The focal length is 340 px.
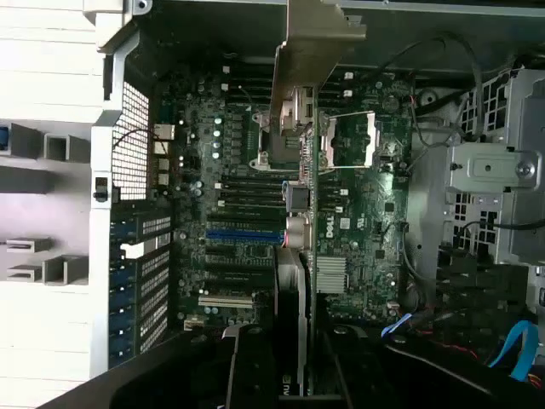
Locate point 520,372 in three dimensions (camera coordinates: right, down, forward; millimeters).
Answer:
(205, 135, 273)

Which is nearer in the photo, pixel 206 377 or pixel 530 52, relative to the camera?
pixel 206 377

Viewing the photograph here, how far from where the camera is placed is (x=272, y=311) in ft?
0.414

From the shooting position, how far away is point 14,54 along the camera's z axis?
1.399 feet

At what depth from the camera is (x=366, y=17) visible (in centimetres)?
28.6

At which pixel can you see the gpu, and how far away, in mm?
(300, 256), 143 mm

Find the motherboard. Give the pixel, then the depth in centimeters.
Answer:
(367, 213), 40.7 centimeters

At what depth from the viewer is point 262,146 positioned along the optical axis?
1.322 ft

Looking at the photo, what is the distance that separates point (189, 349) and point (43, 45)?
19.40 inches

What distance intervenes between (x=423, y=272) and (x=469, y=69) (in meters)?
0.247

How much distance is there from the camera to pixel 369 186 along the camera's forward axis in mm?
405

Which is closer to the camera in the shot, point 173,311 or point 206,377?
point 206,377

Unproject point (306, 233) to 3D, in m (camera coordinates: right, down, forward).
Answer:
(0.014, 0.010, 0.138)

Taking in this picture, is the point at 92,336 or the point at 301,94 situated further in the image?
the point at 92,336

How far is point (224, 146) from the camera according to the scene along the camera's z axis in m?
0.405

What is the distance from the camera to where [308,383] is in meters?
0.121

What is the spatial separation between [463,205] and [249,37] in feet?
1.007

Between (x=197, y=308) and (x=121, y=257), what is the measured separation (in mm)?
143

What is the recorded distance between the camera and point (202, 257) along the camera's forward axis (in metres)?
0.412
